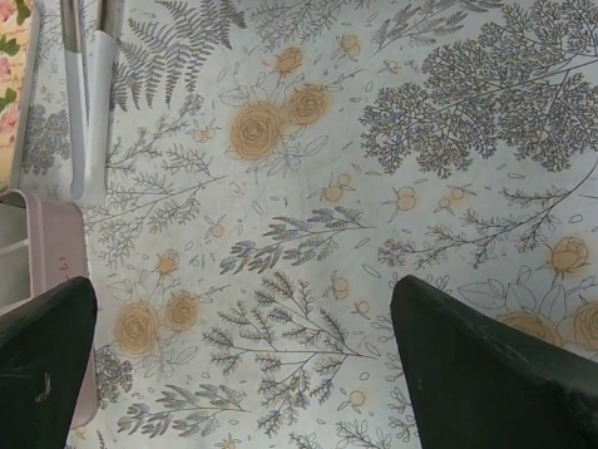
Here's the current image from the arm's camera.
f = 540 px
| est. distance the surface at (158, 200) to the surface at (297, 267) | 5.0 inches |
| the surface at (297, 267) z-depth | 14.3 inches |
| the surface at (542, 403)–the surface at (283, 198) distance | 12.0 inches |
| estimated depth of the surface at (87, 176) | 16.8 inches |
